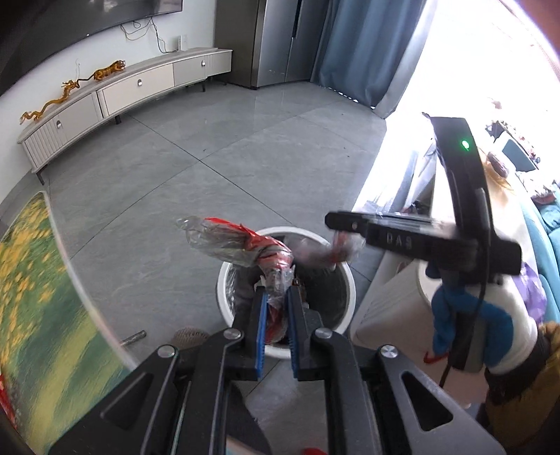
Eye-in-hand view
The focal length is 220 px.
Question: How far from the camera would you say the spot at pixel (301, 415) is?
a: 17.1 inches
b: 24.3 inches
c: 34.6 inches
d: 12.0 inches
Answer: a

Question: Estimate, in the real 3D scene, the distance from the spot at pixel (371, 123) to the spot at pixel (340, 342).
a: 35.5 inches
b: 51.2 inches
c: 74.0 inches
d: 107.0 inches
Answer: c

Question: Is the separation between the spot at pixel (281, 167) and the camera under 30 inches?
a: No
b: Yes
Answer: a

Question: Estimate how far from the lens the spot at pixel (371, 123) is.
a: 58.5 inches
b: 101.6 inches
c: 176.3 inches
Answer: a

